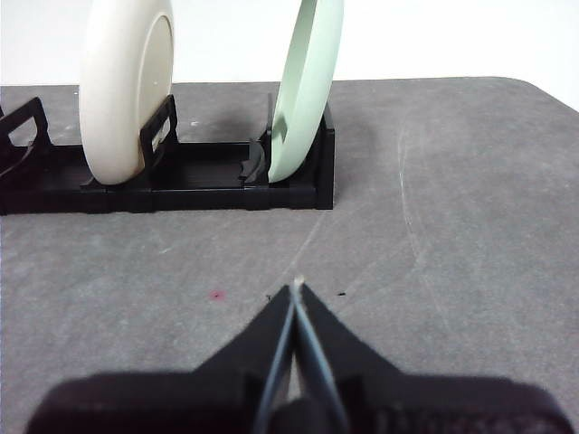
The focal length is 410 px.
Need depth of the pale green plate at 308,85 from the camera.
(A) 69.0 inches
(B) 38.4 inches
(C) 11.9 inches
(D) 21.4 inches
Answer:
C
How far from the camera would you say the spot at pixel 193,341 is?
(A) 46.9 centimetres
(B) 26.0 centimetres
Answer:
B
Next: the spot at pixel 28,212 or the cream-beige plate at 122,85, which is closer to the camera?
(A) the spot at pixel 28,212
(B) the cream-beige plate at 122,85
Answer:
B
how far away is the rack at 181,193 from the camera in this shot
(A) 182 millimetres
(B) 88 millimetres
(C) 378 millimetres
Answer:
C
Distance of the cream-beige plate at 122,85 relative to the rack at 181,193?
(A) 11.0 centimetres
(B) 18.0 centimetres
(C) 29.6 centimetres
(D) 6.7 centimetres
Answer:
A
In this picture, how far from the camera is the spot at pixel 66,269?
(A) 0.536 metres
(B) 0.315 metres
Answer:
B
